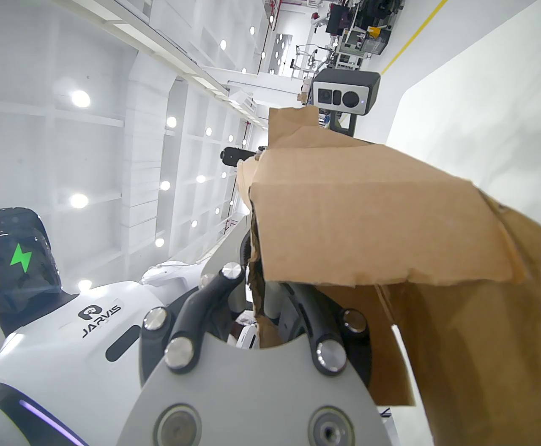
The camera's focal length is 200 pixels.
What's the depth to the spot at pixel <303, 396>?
It's 4.5 centimetres away.

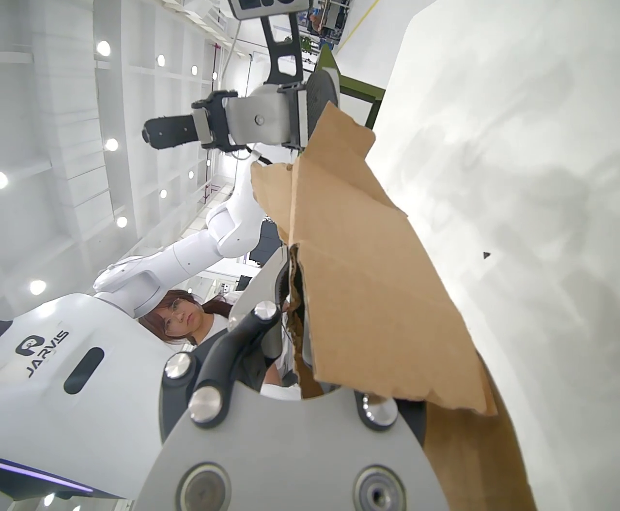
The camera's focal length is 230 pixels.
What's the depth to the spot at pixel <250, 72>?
It's 521.7 centimetres away.

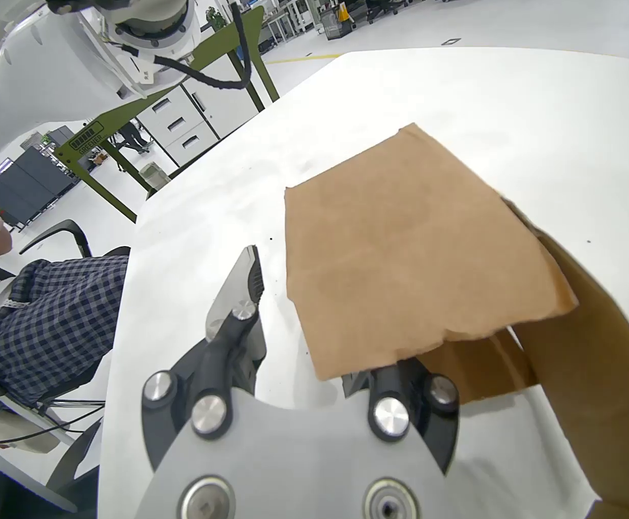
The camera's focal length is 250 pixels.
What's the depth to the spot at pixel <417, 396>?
It's 6.8 centimetres away.

